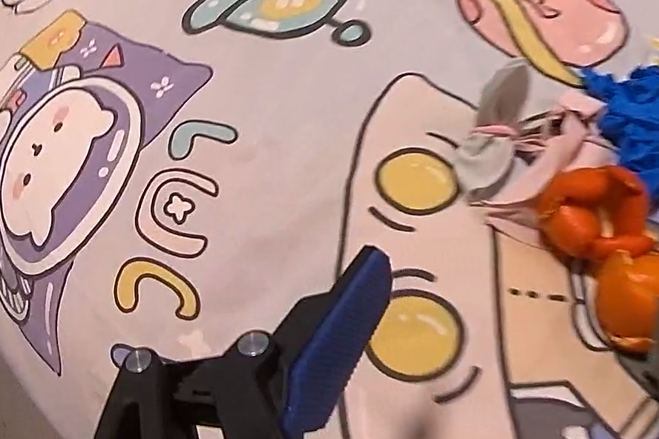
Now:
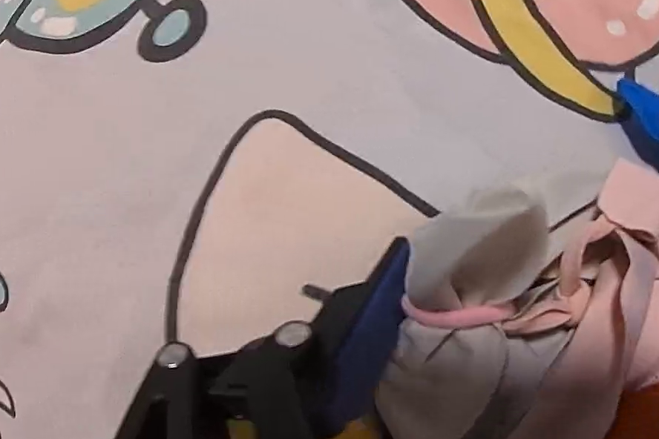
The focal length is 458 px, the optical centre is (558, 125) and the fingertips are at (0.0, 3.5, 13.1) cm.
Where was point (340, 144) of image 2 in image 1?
[445, 89]
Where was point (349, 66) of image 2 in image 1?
[449, 57]
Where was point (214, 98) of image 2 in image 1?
[381, 64]
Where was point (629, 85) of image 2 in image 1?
[589, 73]
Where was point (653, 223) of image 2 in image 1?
[585, 112]
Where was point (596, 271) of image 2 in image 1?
[557, 126]
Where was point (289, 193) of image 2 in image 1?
[421, 103]
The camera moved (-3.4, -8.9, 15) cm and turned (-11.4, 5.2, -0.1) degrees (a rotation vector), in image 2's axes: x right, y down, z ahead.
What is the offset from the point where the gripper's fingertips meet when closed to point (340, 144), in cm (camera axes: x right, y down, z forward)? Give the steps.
Same point in image 1: (445, 89)
Lens distortion: significant, but it mostly cancels in the depth
Without the rotation = (445, 89) rotated by (11.4, -5.2, 0.1) degrees = (395, -8)
Parallax in y = -8 - 144 = -152 px
Pixels from centre = -8 - 125 = -133 px
Depth = (focal length * move down - pixels from centre * move ahead) / parallax = (458 * (-8.9) - (-133) * 15) / (-152) = (-4076.2 - (-1995)) / (-152) = -2081.2 / (-152) = 13.7 cm
Right of the camera: about -7.1 cm
Down from the camera: about 0.6 cm
Offset = (right, down, depth) - fingertips = (-7.1, 0.6, 13.7) - (0.0, 3.5, 13.1) = (-7.1, -2.9, 0.6) cm
Between the fingers? no
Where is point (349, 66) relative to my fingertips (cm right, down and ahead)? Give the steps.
Same point in image 1: (449, 57)
Lens distortion: significant, but it mostly cancels in the depth
Without the rotation = (449, 57) rotated by (11.4, -5.2, 0.1) degrees = (397, -44)
Parallax in y = -44 - 66 = -110 px
Pixels from centre = -44 - 125 = -169 px
Depth = (focal length * move down - pixels from centre * move ahead) / parallax = (458 * (-8.9) - (-169) * 15) / (-110) = (-4076.2 - (-2535)) / (-110) = -1541.2 / (-110) = 14.0 cm
Right of the camera: about -6.9 cm
Down from the camera: about -2.0 cm
Offset = (right, down, depth) - fingertips = (-6.9, -2.0, 14.0) - (0.0, 3.5, 13.1) = (-6.9, -5.5, 0.9) cm
Between the fingers? no
